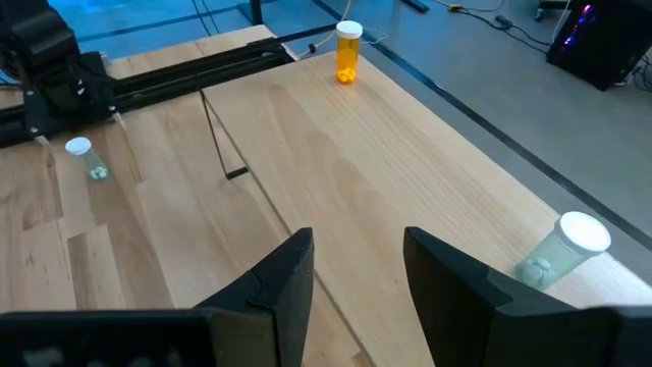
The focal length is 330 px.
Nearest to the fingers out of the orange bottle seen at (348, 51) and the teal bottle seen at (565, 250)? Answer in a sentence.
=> It's the teal bottle that's closer.
